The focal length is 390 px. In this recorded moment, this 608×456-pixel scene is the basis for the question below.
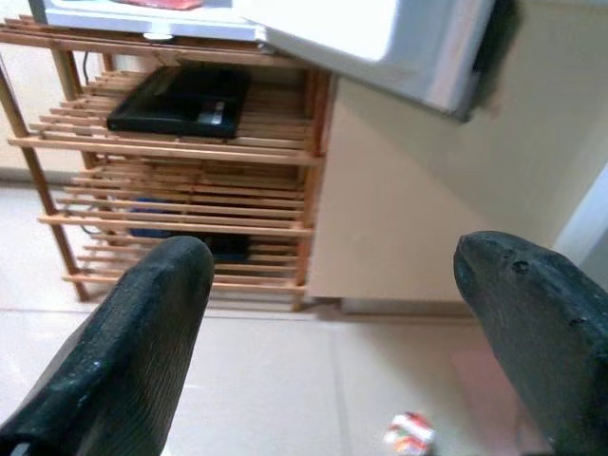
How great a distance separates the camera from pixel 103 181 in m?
0.949

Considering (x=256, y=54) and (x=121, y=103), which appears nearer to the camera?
(x=256, y=54)

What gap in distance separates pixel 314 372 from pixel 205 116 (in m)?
0.613

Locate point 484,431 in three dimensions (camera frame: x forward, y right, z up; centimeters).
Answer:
(81.8, 38.5, -44.5)

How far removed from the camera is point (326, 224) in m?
0.819

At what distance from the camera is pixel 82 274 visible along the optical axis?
37.51 inches

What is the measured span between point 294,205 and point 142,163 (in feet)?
1.374

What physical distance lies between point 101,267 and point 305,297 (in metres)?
0.557

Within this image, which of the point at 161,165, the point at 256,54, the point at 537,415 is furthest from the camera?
the point at 161,165

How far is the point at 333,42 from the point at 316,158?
1.124 feet

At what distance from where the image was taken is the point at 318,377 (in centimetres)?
87.3

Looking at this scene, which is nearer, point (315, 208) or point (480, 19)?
point (480, 19)

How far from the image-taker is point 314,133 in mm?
726

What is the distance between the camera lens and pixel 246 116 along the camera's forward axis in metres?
0.891

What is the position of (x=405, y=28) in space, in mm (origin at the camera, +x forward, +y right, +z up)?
(331, 87, 168)

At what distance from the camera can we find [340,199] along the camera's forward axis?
2.555ft

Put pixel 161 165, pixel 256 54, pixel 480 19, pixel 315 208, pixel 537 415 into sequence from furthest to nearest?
pixel 161 165
pixel 315 208
pixel 256 54
pixel 480 19
pixel 537 415

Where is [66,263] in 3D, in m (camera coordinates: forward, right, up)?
(0.909, -0.565, -0.095)

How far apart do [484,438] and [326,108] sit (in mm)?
752

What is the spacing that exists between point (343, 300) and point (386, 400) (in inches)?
10.42

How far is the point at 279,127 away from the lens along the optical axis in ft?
2.814

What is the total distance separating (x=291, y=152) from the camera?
0.760m
